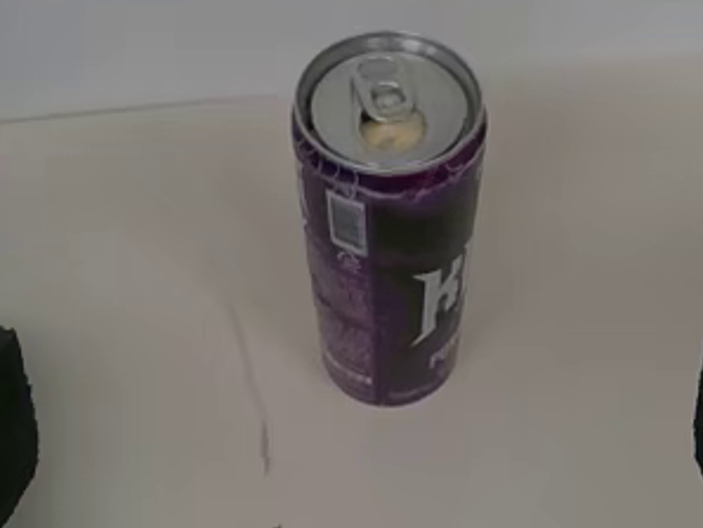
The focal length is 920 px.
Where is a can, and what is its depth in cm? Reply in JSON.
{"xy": [390, 116], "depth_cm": 25.8}
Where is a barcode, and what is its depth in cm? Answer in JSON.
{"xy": [347, 215], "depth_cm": 26.3}
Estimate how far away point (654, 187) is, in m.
0.438
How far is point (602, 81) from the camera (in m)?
0.473
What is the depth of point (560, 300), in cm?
40.2
